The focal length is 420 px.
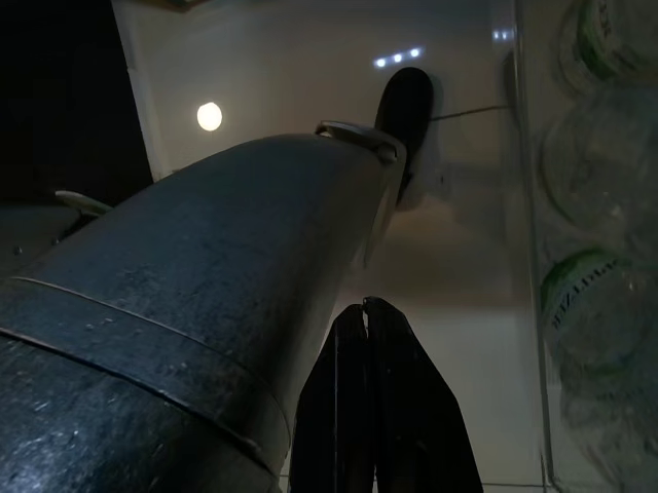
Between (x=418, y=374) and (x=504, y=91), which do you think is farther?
(x=504, y=91)

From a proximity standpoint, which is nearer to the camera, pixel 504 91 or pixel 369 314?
pixel 369 314

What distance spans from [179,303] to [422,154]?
53.1cm

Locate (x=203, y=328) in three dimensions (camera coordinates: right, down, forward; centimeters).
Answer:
(-2.6, 1.8, 8.5)

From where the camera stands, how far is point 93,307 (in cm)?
8.4

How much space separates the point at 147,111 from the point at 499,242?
22.71 inches

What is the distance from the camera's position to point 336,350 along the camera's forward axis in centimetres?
8.2

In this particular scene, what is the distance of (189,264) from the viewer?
95 millimetres

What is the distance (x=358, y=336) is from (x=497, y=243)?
1.678 ft

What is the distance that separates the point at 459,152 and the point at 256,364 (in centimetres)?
52.8

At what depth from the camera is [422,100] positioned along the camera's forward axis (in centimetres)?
55.1

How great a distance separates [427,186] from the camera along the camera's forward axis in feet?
1.893

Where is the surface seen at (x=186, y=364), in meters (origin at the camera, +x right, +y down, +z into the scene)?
(-0.027, 0.024, 0.080)

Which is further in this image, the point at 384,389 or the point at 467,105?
the point at 467,105

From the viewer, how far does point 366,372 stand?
77 mm

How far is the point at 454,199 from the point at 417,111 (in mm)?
128

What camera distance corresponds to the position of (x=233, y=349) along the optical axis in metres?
0.085

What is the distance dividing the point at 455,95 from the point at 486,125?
58mm

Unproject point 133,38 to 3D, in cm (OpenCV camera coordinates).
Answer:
(-31.4, -32.3, 66.9)

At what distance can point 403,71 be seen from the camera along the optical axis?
562mm

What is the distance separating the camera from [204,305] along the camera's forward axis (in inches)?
3.49
